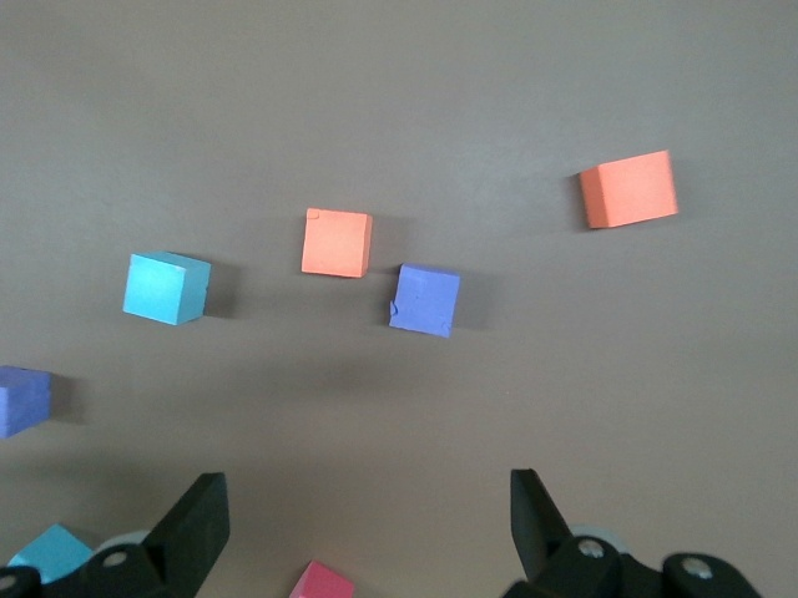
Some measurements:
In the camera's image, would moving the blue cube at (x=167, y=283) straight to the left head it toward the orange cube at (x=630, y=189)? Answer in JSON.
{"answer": "no"}

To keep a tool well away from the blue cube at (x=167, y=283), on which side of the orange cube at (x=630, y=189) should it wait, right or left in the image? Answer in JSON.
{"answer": "right"}

